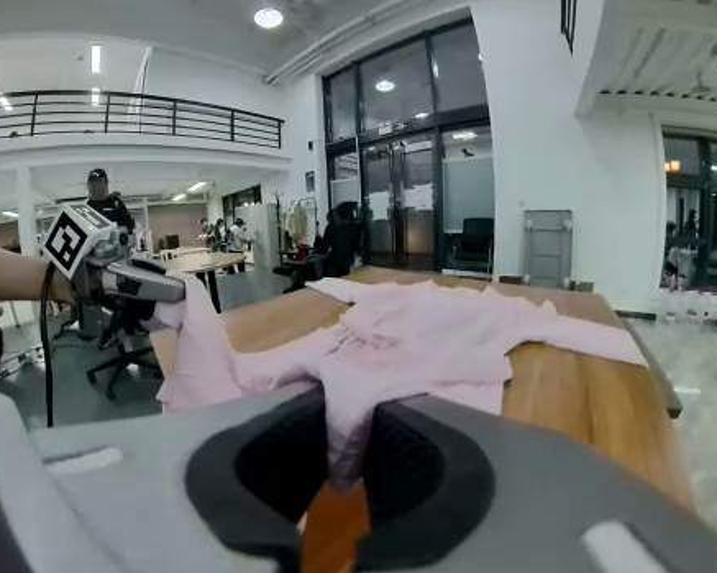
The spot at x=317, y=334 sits 52 cm from the camera.
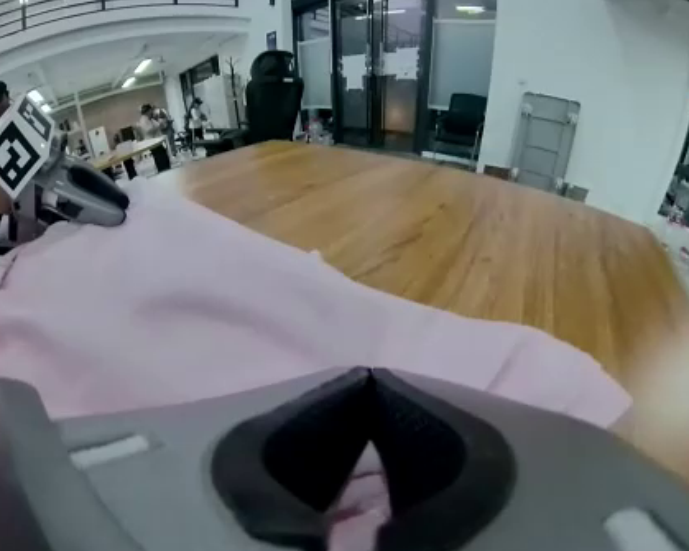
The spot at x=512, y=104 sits 206 cm from the camera.
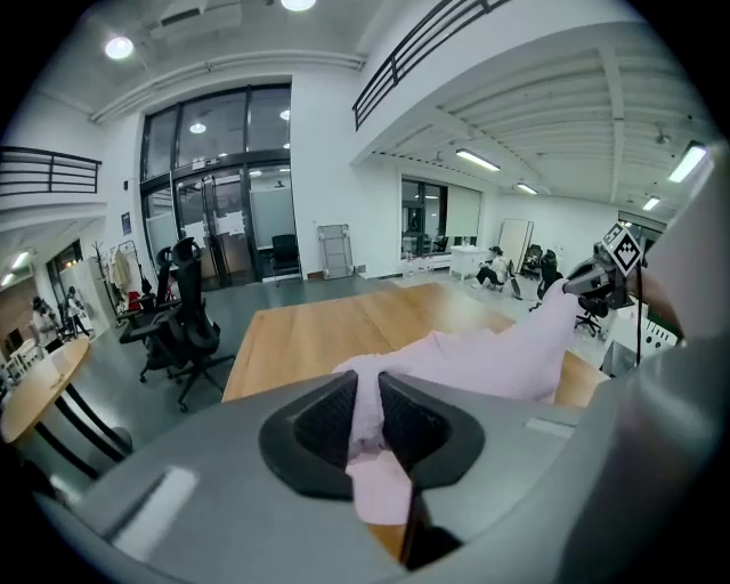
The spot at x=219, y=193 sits 262 cm from the camera.
